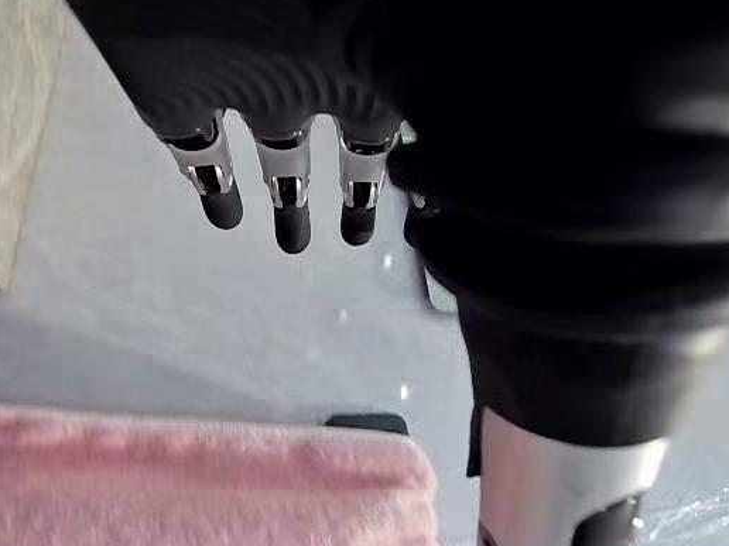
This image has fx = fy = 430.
What's the depth of the point at (377, 440) in this frame (cm)? Answer in a sentence. The camera sees the point at (377, 440) at a depth of 21.8 cm.
What's the depth of the towel at (149, 511) in this frame (cm)? Answer in a sentence. The camera sees the towel at (149, 511) at a depth of 17.2 cm.
What's the depth of the point at (277, 456) in this frame (cm)? Answer in a sentence. The camera sees the point at (277, 456) at a depth of 20.0 cm.
What's the depth of the point at (192, 137) in this frame (cm)? Answer in a sentence. The camera sees the point at (192, 137) at a depth of 11.4 cm.
What's the depth of the point at (101, 447) in this frame (cm)? Answer in a sentence. The camera sees the point at (101, 447) at a depth of 17.9 cm.
What's the depth of the point at (466, 298) in this frame (cm)? Answer in a sentence. The camera sees the point at (466, 298) at a depth of 6.7 cm.
